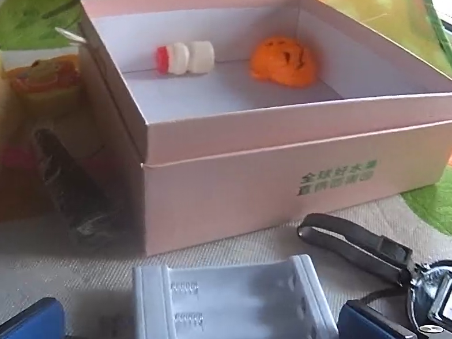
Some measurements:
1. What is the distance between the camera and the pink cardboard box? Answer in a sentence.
From the viewpoint of this photo, the pink cardboard box is 17.2 centimetres away.
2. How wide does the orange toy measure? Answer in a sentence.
The width across the orange toy works out to 5.5 centimetres.
